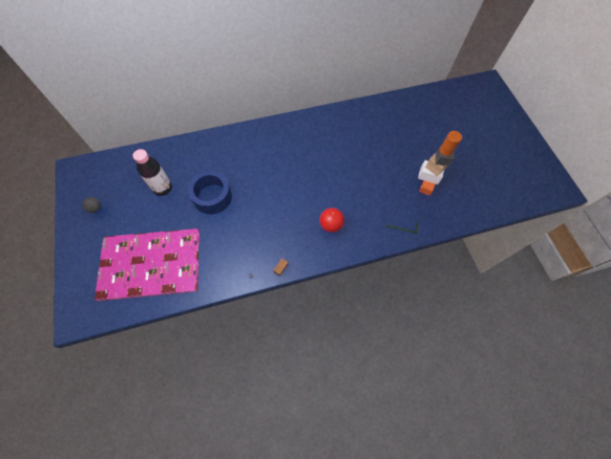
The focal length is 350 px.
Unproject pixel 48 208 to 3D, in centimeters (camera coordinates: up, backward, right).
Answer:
(9.4, -158.6, -118.1)

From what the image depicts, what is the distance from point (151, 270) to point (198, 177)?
0.840ft

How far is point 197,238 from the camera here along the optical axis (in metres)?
0.857

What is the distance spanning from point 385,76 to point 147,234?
3.377ft

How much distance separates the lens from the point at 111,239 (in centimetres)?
85.2

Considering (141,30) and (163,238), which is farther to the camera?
(141,30)

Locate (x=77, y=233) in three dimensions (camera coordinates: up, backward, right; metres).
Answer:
(-0.011, -0.869, -0.573)

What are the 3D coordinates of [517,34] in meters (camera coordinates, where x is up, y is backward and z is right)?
(0.574, -1.020, 0.627)

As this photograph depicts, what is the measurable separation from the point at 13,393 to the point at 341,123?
1516 mm

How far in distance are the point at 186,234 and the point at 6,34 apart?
0.653 m

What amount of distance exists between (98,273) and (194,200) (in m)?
0.278

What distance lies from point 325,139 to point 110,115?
0.717 metres

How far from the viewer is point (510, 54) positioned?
1064 millimetres

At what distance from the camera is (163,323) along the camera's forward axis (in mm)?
1385

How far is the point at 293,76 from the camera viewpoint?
1201 millimetres

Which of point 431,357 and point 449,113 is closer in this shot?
point 449,113

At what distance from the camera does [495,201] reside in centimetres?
92.9

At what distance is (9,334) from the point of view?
1358 mm

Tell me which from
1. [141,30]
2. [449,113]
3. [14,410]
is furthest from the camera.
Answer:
[14,410]

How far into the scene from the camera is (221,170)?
3.129ft

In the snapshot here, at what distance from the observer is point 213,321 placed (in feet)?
4.565

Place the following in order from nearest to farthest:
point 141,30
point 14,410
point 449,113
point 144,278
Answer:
point 144,278 → point 141,30 → point 449,113 → point 14,410
